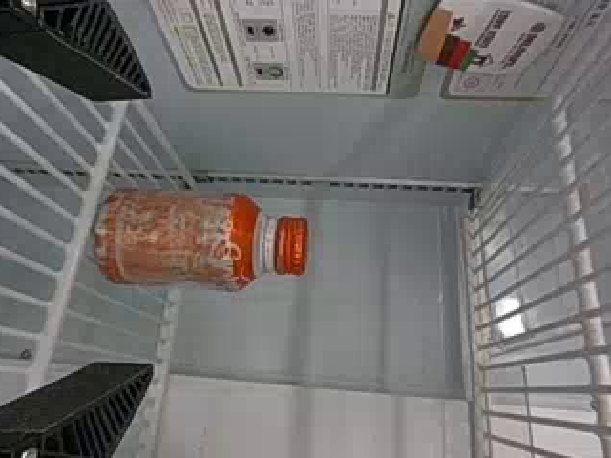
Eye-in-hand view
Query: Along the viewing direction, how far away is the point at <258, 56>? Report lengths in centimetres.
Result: About 26.3 centimetres
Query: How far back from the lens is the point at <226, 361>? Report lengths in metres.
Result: About 0.397 metres
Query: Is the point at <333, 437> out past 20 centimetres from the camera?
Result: Yep
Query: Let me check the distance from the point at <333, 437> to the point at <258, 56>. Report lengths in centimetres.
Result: About 30.4 centimetres
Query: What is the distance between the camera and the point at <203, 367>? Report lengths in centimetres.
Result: About 39.7 centimetres
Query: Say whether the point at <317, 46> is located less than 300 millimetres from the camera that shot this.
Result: Yep
